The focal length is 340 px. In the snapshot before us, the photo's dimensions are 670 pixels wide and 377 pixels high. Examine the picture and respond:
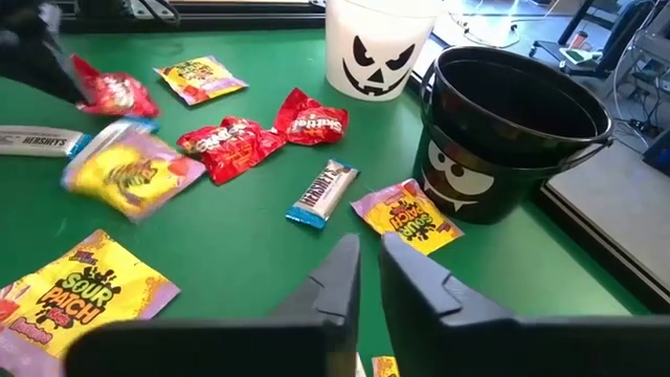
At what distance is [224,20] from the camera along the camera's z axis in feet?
1.70

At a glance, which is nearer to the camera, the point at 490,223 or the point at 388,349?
the point at 388,349

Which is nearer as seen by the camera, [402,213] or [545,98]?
[402,213]

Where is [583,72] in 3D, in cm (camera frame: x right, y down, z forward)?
(208.2, -101.1, 290.7)

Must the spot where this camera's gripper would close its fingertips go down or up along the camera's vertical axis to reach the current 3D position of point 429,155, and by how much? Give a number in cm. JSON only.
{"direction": "up", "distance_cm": 5.0}

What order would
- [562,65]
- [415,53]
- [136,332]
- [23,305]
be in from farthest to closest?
[562,65]
[415,53]
[23,305]
[136,332]

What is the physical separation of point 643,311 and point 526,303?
109 millimetres

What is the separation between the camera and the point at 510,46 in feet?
10.76

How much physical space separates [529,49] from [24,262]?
3948 millimetres

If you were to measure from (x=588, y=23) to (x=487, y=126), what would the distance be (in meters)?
4.43

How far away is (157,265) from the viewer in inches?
9.41

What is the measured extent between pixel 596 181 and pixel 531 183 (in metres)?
2.15

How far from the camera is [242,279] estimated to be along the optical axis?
0.24 meters

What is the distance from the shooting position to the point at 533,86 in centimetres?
33.4

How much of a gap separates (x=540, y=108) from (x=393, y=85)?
0.574ft

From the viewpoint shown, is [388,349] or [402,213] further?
[402,213]

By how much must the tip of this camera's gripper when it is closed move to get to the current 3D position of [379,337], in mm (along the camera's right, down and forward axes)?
(15, 82, 122)

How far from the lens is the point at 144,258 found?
241 millimetres

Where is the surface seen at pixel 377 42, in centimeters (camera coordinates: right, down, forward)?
(4.0, -16.7, 38.4)

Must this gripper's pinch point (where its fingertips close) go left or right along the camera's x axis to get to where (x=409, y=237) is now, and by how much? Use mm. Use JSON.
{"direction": "right", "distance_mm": 47}

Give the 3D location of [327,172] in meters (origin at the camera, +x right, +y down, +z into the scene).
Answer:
(-0.014, -0.017, 0.329)

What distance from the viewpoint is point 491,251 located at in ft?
1.00

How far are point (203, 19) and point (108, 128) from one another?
27.8 cm

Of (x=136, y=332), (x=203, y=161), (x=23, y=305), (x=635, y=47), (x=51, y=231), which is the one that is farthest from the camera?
(x=635, y=47)

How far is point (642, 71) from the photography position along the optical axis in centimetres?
265.3

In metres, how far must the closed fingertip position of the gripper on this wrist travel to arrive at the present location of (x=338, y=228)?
0.18

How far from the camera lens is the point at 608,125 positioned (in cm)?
25.8
